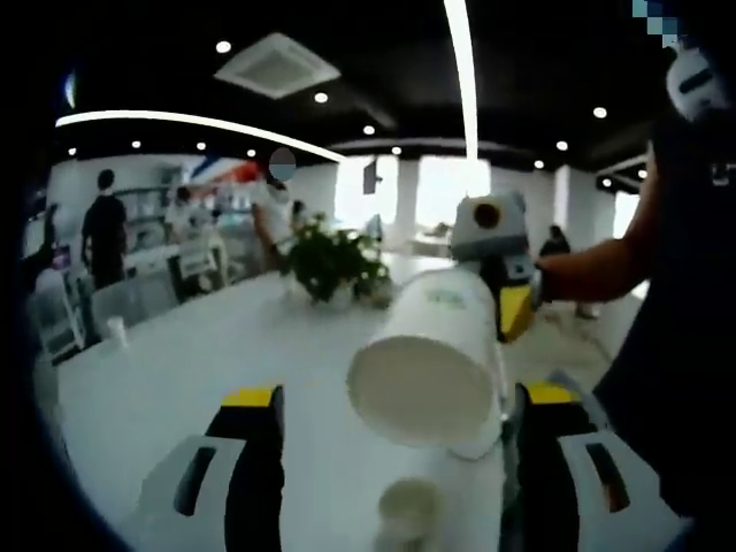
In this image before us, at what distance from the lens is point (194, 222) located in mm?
3409

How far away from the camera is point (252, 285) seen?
1.076 m

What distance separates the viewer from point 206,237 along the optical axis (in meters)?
2.215

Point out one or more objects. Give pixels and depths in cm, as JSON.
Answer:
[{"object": "white paper cup", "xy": [429, 365], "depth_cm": 8.2}, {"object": "leafy green potted plant", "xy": [331, 260], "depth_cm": 75.6}, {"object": "long white table", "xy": [196, 368], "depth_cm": 44.1}]

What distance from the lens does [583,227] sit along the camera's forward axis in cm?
349.9

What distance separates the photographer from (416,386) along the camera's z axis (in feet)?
0.282

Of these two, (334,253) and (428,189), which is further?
(428,189)

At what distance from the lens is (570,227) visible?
3614mm

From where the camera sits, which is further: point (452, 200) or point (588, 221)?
point (452, 200)

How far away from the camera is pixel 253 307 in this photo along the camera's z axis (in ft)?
2.739

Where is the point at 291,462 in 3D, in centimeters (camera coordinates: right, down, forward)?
(-16.0, 28.4, 28.6)

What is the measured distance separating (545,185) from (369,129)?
3.724m

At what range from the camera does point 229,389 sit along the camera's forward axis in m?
0.413

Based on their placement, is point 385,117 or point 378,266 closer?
point 378,266

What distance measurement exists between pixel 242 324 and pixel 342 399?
47.5 cm

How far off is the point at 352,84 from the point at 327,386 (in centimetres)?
333.1

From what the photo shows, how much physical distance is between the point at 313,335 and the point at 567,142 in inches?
182.07

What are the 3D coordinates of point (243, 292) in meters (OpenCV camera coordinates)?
(-0.683, 0.042, 0.972)
